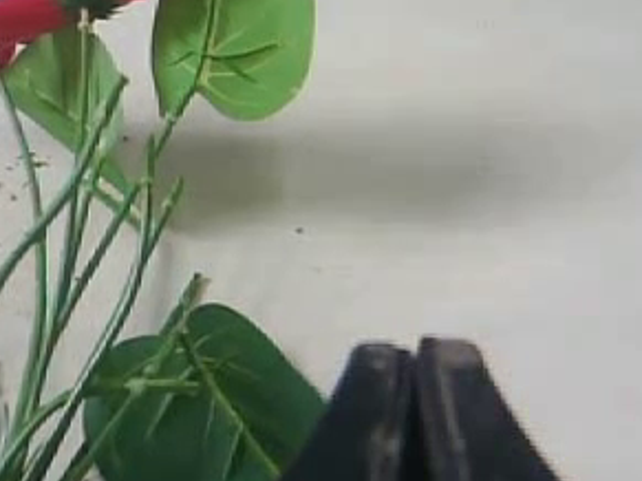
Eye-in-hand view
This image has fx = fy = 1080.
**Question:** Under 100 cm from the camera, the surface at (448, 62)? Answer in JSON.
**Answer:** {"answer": true}

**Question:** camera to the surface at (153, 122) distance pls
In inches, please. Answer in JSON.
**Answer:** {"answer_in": 19.9}

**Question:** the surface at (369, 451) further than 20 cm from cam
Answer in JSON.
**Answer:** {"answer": false}

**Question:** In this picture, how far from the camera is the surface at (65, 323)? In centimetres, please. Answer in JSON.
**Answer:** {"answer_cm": 39.0}

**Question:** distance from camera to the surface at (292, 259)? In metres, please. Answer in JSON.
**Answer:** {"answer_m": 0.428}

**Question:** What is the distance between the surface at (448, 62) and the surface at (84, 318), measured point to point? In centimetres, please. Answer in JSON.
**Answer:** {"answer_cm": 24.1}

